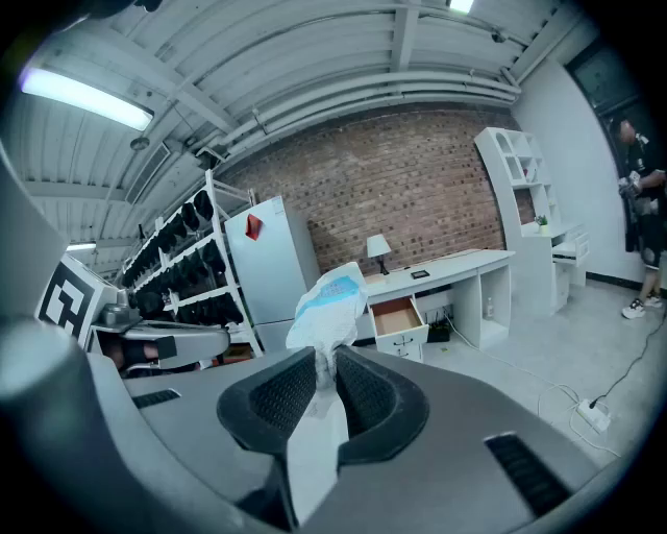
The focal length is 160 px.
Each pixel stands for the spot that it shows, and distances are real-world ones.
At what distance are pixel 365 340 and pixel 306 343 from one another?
1.716 metres

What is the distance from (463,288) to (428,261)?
418mm

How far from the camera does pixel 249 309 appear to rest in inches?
43.54

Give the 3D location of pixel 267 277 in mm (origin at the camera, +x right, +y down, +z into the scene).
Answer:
(-453, 69, 1050)

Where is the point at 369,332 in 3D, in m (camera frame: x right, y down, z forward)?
(0.397, 0.689, 1.606)

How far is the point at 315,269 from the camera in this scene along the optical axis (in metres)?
1.413

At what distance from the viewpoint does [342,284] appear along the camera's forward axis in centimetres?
13.1

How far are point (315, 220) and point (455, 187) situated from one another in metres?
1.533

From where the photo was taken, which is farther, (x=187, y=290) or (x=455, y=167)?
(x=187, y=290)

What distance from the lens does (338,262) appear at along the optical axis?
1593 mm

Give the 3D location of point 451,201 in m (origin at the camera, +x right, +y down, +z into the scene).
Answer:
(1.225, -0.681, 1.327)

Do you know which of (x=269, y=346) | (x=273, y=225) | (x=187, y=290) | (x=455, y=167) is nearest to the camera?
(x=273, y=225)

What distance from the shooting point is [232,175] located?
163.2 centimetres

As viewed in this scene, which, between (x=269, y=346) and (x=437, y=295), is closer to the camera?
(x=269, y=346)

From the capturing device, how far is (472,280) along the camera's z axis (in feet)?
3.130

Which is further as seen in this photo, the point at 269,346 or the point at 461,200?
the point at 461,200

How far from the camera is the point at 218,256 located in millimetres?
1002

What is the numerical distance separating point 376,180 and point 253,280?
4.687 feet

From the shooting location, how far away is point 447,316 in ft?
4.512

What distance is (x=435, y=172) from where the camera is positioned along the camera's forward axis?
1311mm

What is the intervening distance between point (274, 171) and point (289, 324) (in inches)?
62.96

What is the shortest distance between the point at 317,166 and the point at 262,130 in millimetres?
711

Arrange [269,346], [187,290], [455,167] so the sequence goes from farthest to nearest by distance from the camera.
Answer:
[187,290] > [455,167] > [269,346]
